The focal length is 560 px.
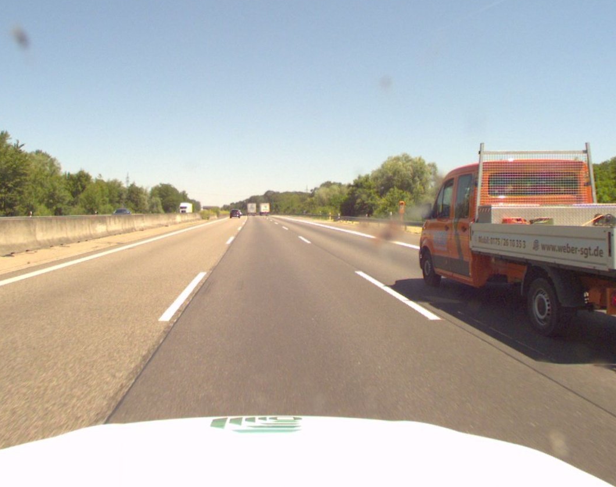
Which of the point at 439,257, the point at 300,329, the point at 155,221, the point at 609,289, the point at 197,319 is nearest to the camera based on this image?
the point at 609,289

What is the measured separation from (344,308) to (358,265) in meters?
6.42

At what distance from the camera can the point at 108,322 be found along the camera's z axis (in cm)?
743

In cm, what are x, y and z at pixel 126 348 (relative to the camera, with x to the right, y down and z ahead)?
(-200, 112, 606)

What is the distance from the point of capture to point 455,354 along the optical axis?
6.02m

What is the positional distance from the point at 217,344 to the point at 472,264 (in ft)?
15.1

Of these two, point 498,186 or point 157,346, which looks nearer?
point 157,346

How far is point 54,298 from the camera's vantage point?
916 centimetres

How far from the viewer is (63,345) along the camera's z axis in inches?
241

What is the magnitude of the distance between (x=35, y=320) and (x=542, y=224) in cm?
672

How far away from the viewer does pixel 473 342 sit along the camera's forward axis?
6.65m

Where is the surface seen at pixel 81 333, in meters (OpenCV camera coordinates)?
(-2.75, 1.07, 6.64)

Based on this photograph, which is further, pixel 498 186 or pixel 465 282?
pixel 465 282

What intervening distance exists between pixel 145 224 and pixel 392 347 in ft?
122

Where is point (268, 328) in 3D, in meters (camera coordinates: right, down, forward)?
(-0.53, 1.04, 7.21)

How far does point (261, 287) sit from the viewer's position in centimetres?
1056

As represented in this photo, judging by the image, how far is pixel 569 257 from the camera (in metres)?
6.42

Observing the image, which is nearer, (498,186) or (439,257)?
(498,186)

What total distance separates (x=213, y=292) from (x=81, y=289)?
256cm

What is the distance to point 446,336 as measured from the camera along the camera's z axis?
22.6ft

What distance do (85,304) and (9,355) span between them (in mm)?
3173

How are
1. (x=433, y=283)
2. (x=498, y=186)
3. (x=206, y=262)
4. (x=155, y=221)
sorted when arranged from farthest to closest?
(x=155, y=221) > (x=206, y=262) > (x=433, y=283) > (x=498, y=186)

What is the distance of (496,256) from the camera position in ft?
27.4
